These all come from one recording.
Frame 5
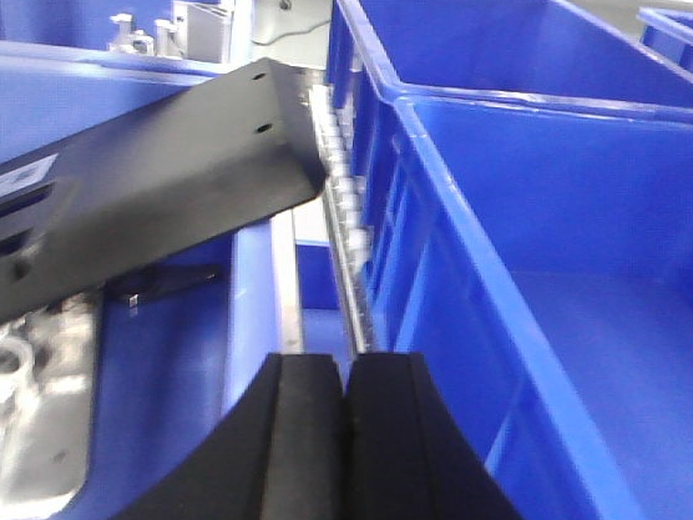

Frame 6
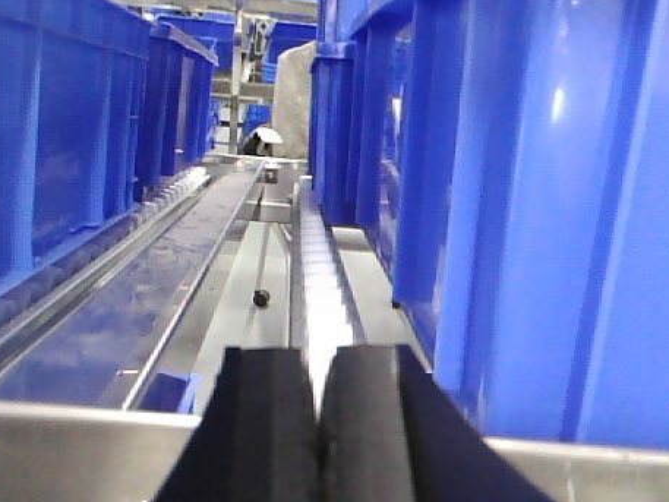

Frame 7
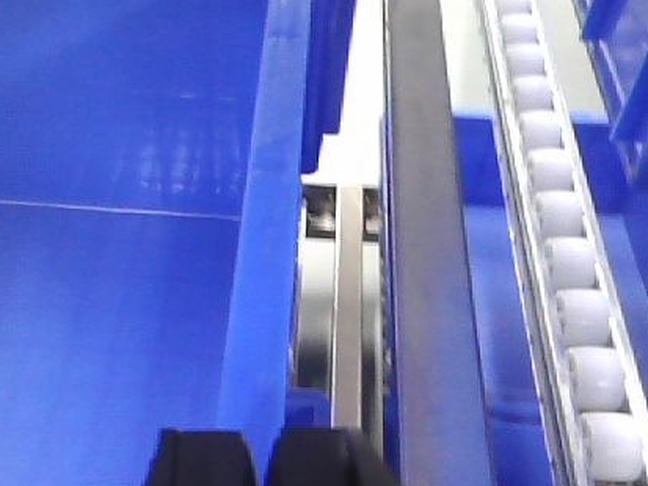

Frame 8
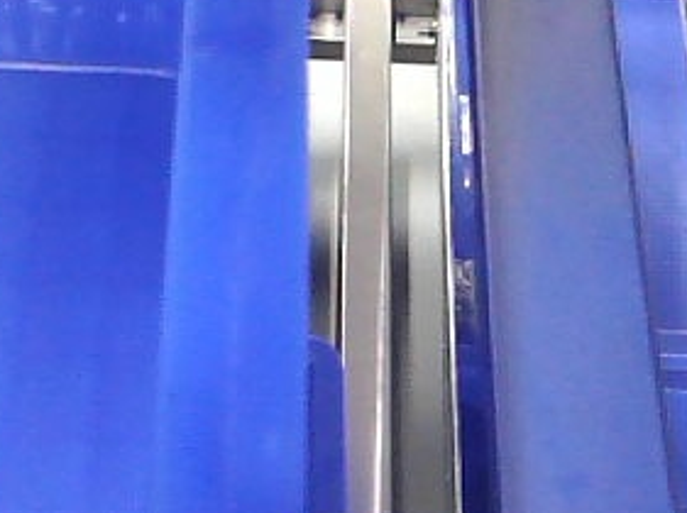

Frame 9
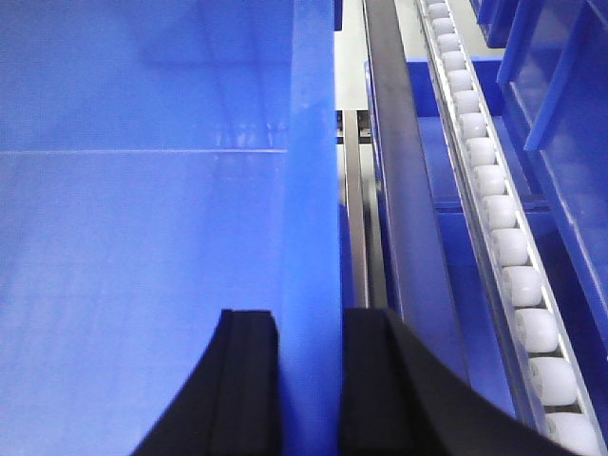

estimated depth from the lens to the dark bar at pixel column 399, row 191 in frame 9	14.3 in
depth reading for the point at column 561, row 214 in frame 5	22.2 in
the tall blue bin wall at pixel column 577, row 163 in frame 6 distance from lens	8.1 in
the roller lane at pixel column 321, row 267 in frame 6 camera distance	19.3 in
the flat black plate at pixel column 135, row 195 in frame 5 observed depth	13.3 in
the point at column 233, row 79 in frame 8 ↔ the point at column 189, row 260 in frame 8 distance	1.1 in
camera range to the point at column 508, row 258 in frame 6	8.6 in
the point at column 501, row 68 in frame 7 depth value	22.5 in
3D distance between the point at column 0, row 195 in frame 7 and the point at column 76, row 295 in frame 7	3.1 in
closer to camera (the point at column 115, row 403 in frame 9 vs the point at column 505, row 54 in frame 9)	The point at column 115, row 403 in frame 9
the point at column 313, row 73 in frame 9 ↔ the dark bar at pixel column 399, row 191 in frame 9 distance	7.8 in
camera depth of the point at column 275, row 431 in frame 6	3.5 in
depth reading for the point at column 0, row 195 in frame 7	15.9 in
